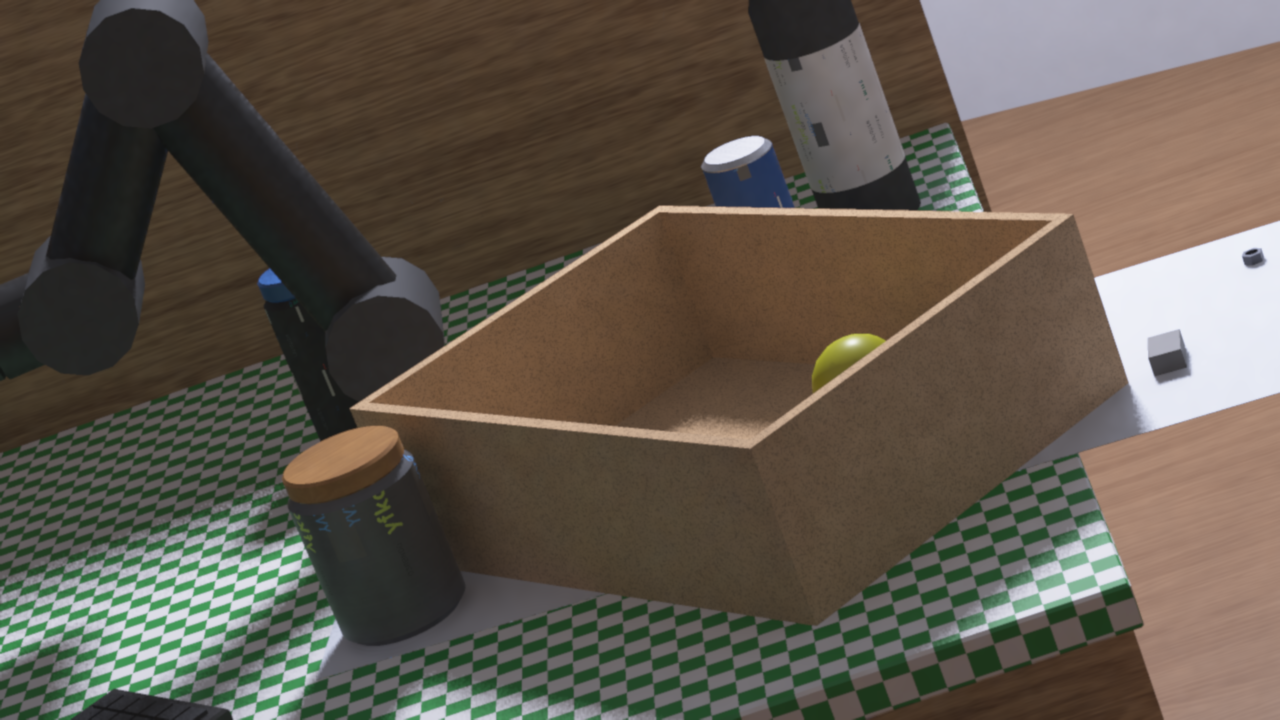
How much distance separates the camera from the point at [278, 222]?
2.40 m.
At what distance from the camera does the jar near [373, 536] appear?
2.20 m.
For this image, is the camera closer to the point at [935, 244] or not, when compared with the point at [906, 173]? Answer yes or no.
Yes.
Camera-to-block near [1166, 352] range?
2.19 m.
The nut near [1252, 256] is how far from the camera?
2.30 m.
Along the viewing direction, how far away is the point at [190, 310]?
2.84 m.
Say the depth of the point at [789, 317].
2.41 m.
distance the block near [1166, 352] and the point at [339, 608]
0.55 m.
